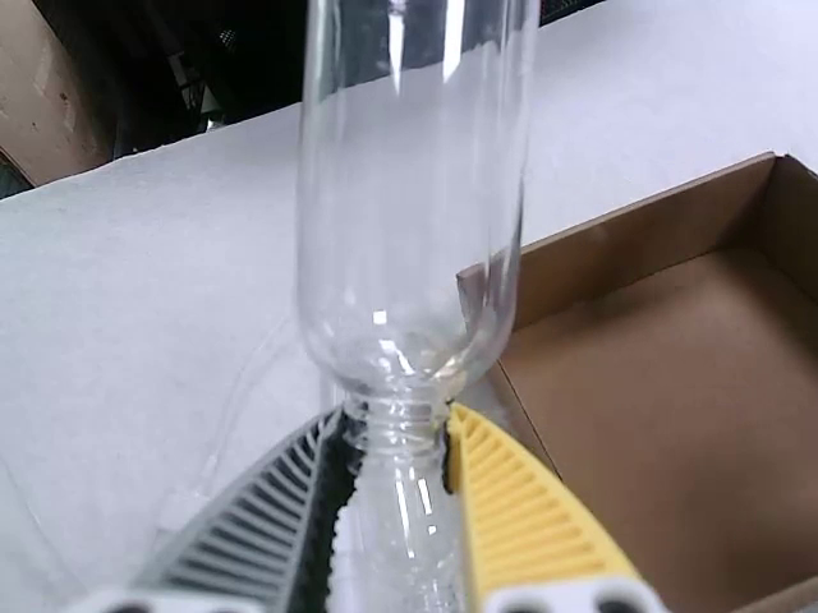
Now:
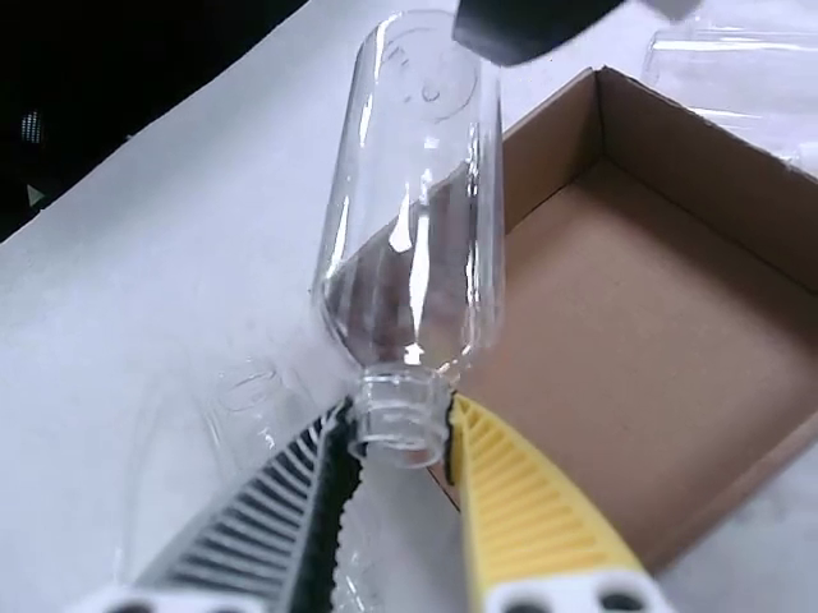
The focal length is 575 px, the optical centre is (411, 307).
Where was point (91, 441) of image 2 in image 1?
[216, 349]
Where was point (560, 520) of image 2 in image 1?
on the gripper
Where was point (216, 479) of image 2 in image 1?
hidden
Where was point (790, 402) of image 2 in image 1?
out of view
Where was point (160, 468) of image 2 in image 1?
[272, 399]
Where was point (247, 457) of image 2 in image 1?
hidden
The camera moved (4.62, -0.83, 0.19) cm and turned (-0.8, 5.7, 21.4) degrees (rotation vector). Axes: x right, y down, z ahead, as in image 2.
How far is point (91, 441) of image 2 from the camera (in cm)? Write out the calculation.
Match in image 1: (216, 349)
Lens distortion: small
Corrected for the turn = (216, 349) rotated by (0.8, -5.7, -21.4) degrees = (180, 424)
Parallax in x = 180 - 91 = 89 px
Pixels from centre = 180 - 411 = -231 px
Depth = (focal length * move right - pixels from centre * move ahead) / parallax = (575 * 4.62 - (-231) * 0.19) / 89 = (2656.5 - (-43.89)) / 89 = 2700.39 / 89 = 30.3 cm
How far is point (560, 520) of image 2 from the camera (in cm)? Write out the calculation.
Match in image 1: it moves with the camera, so can't triangulate
Estimated depth ≈ 9.3 cm
